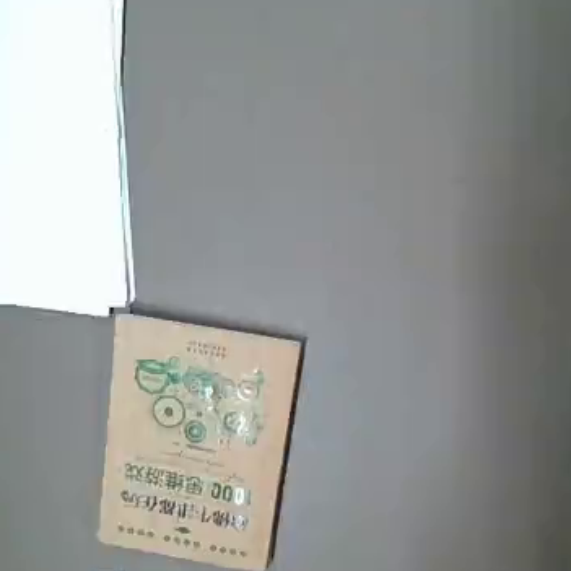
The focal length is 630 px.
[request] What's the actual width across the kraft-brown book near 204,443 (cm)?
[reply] 17.3 cm
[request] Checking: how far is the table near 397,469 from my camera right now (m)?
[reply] 0.603 m
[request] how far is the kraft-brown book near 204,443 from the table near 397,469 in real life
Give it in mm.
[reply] 184 mm
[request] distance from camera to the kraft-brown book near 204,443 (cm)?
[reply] 59.3 cm
